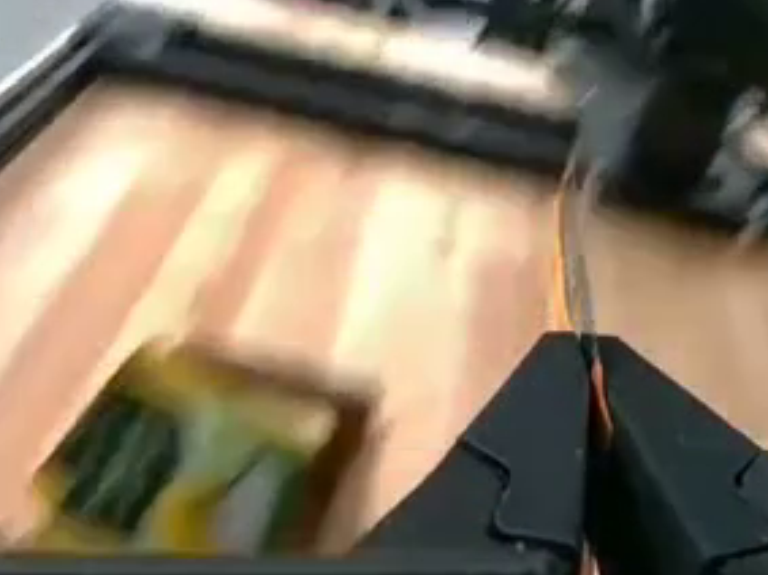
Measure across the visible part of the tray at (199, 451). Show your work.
Actual size: about 9.3 cm
Edges: (55, 448), (359, 448)
Size in the image = 359 - 55 = 304 px
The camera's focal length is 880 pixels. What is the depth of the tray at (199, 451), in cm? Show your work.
Depth = focal length * actual size / size in the image = 880 * 9.3 / 304 = 26.9 cm
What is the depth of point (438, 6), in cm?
253.7
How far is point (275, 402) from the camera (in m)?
0.289
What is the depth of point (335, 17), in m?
0.683
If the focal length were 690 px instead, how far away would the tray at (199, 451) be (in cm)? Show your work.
Depth = focal length * actual size / size in the image = 690 * 9.3 / 304 = 21.1 cm
